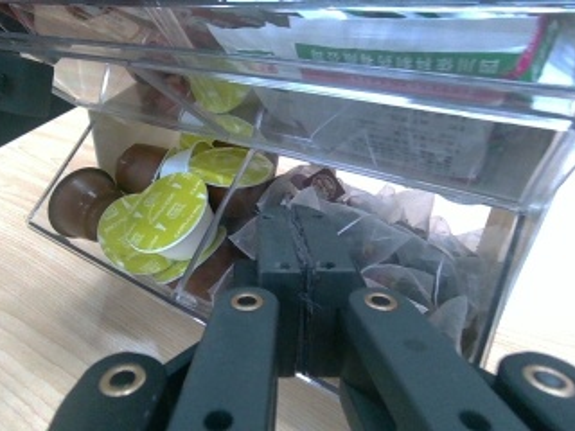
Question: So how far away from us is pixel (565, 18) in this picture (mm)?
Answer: 86

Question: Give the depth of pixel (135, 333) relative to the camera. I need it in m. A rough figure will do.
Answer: 0.26

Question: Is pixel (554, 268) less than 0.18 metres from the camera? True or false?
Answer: False

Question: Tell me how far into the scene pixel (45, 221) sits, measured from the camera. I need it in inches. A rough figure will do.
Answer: 9

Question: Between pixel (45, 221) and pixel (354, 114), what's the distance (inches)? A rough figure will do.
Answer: 8

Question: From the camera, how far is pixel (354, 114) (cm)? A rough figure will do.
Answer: 14

